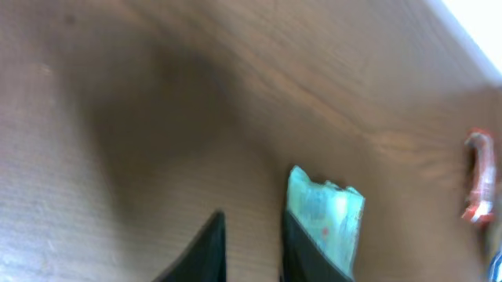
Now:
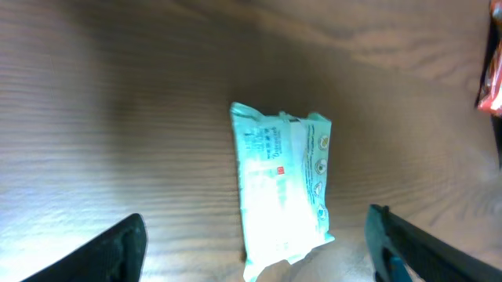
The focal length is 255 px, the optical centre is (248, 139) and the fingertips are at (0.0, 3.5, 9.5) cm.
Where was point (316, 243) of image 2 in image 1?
out of view
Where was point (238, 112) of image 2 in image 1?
[297, 175]
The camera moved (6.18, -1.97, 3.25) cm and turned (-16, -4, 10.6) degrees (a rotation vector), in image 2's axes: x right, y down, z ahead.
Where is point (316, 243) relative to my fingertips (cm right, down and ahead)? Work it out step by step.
Same point in image 1: out of view, so can't triangulate
Depth by eye ≈ 19.7 cm
Right of the camera = (x - centre x) · depth / focal length = (316 - 248) · 19.7 / 255 = 5.3 cm
Down from the camera = (y - centre y) · depth / focal length = (243 - 139) · 19.7 / 255 = 8.0 cm
From the fingertips = (right, down, depth) - fingertips = (5.3, 8.0, 19.7) - (0.0, 3.5, 9.5) = (5.3, 4.5, 10.2) cm
Would closing now pinch that exact spot? no
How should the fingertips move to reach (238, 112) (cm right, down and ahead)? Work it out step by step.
Same point in image 1: (297, 175)
Lens distortion: small
Without the rotation = (297, 175) rotated by (16, 4, -10.6) degrees = (315, 92)
Shift in x = 315 - 238 = 77 px
Pixels from centre = 315 - 248 = 67 px
Depth = (focal length · move right - pixels from centre · move ahead) / shift = (255 · 6.18 - 67 · 3.25) / 77 = (1575.9 - 217.75) / 77 = 1358.15 / 77 = 17.6 cm
Right of the camera = (x - centre x) · depth / focal length = (238 - 248) · 17.6 / 255 = -0.7 cm
Down from the camera = (y - centre y) · depth / focal length = (112 - 139) · 17.6 / 255 = -1.9 cm
From the fingertips = (right, down, depth) - fingertips = (-0.7, -1.9, 17.6) - (0.0, 3.5, 9.5) = (-0.7, -5.4, 8.1) cm
Would closing now pinch that exact spot? no
